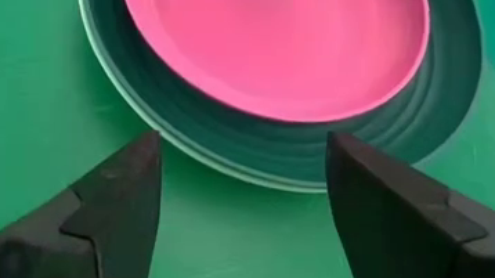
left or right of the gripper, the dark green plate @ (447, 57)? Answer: right
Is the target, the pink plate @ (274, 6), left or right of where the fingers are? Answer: right
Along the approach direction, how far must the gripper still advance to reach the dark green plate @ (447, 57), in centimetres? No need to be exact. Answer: 17 cm
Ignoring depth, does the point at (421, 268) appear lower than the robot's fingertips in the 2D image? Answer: yes
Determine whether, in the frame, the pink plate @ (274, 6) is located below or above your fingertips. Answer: above
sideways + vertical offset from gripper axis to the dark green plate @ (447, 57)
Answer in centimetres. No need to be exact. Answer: right by 14 cm, down by 3 cm
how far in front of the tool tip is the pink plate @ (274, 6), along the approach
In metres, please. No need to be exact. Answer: 0.20 m
